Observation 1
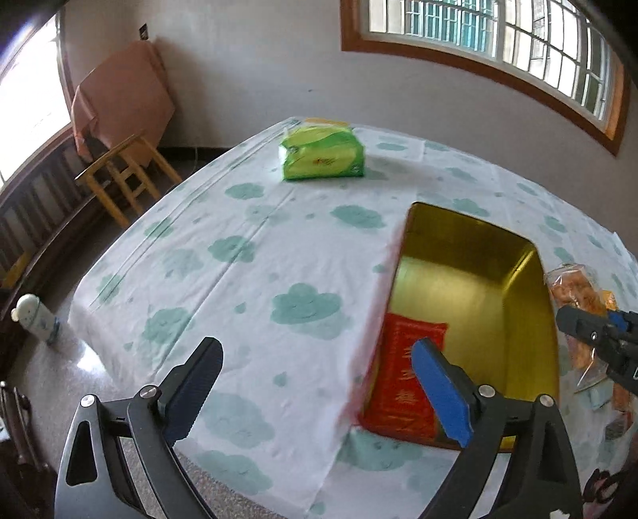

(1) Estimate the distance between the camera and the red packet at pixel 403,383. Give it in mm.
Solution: 172 millimeters
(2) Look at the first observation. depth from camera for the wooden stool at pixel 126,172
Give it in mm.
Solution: 745 millimeters
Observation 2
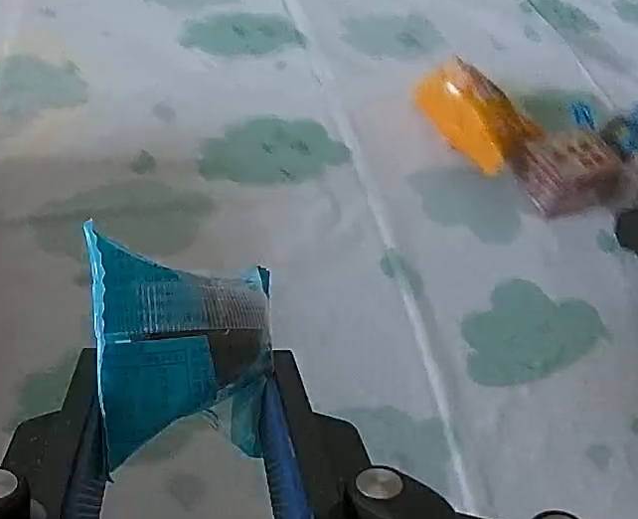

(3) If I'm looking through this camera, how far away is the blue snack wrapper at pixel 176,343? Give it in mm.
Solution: 101 millimeters
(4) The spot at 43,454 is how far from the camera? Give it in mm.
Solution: 78 millimeters
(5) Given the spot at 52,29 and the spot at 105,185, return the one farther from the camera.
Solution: the spot at 52,29
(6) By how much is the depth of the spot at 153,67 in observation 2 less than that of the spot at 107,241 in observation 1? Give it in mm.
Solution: 974 millimeters
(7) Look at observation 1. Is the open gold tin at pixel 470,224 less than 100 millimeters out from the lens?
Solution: no
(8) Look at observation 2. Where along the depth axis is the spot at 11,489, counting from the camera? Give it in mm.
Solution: 68 millimeters
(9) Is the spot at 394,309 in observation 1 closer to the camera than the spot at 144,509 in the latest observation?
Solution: no
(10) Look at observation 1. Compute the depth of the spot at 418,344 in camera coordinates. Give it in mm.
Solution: 105 millimeters
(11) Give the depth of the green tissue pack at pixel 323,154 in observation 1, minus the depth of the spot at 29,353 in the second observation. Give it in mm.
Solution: 157 millimeters
